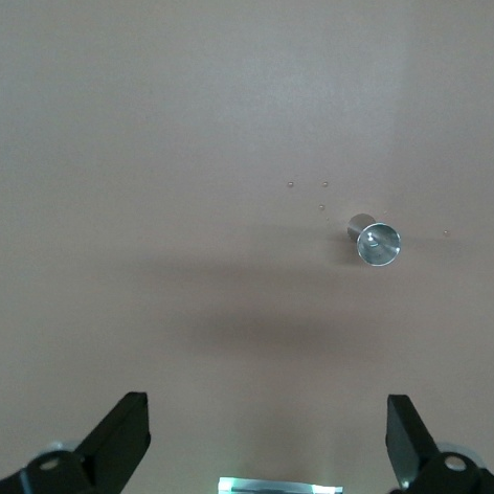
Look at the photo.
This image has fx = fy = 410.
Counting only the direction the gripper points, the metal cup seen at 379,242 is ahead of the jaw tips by 11.7 inches.
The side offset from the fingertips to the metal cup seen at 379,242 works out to 4.1 inches to the right.
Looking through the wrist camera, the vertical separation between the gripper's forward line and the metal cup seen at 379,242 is 1.6 inches up.
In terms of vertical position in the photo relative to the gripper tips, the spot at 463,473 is further down.
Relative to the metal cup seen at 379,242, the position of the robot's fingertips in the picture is lower.
